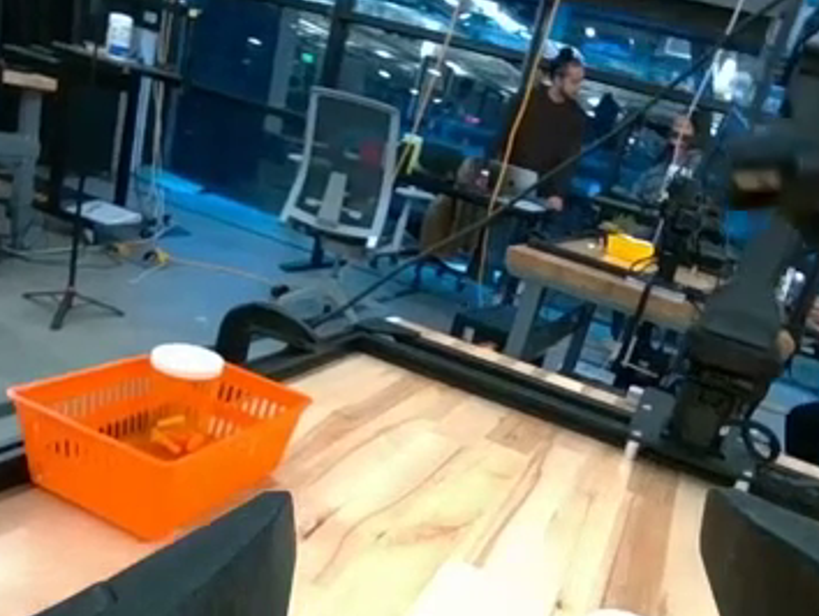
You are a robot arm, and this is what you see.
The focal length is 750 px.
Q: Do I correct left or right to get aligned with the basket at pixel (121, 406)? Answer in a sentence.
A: The answer is left.
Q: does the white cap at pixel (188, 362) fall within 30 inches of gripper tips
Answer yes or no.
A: yes
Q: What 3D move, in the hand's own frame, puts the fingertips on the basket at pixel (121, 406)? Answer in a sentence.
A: In the end effector's own frame, reaching the basket at pixel (121, 406) takes a move of 8.3 inches to the left, 4.4 inches down and 13.5 inches forward.
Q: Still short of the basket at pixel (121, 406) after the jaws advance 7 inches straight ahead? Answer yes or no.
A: yes
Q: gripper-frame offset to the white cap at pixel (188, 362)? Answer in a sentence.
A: Go 6.7 inches to the left, 3.4 inches down and 14.0 inches forward.
